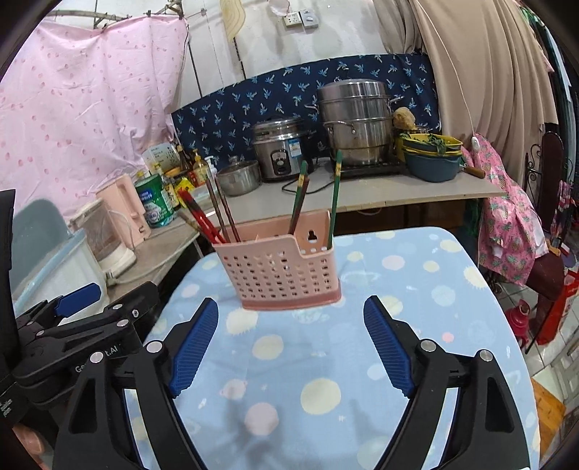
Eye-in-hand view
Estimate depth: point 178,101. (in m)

1.034 m

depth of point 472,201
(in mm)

652 mm

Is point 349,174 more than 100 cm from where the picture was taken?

no

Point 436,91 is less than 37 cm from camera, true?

no

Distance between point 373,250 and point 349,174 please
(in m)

0.402 m

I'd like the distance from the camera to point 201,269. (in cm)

56.0 cm

